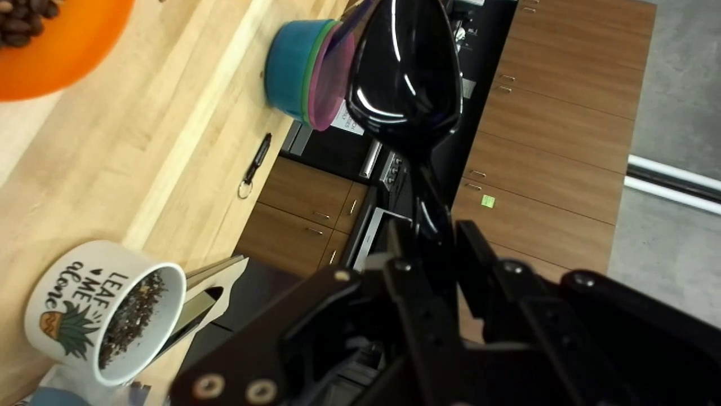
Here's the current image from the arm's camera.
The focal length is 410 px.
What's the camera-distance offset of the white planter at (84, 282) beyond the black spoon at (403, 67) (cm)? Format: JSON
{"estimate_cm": 7.5}
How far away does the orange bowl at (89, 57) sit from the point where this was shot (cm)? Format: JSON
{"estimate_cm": 17.9}
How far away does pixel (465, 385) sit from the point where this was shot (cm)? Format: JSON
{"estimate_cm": 7.2}
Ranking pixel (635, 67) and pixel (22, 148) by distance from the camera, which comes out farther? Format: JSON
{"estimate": "pixel (635, 67)"}
